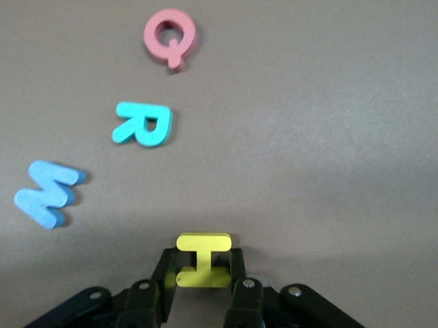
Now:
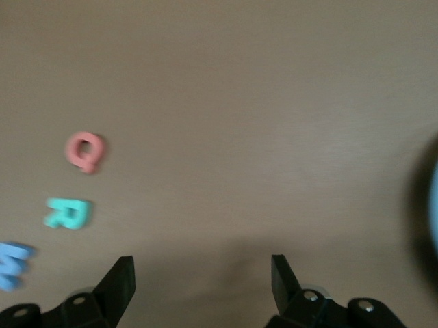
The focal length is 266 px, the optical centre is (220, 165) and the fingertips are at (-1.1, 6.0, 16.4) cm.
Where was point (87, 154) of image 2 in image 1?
[175, 42]
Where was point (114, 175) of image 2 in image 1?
[208, 77]
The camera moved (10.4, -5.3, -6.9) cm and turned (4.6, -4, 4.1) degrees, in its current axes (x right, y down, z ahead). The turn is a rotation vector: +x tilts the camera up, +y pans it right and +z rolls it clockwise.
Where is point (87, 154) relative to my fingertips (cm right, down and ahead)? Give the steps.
Match in image 1: (175, 42)
Lens distortion: small
With the camera's turn undone = (175, 42) rotated by (-4.6, 4, -4.1) degrees = (187, 71)
Parallax in x = 187 - 87 = 100 px
Pixels from centre = 187 - 220 = -33 px
Depth = (focal length × move right - pixels from centre × move ahead) / parallax = (266 × 10.4 - (-33) × (-6.9)) / 100 = (2766.4 - 227.7) / 100 = 2538.7 / 100 = 25.4 cm
Right of the camera = (x - centre x) × depth / focal length = (87 - 220) × 25.4 / 266 = -12.7 cm
Down from the camera = (y - centre y) × depth / focal length = (154 - 165) × 25.4 / 266 = -1.1 cm
Offset = (right, down, depth) - fingertips = (-12.7, -1.1, 25.4) - (-1.1, 6.0, 16.4) = (-11.6, -7.1, 9.0) cm
Would closing now pinch that exact spot? no
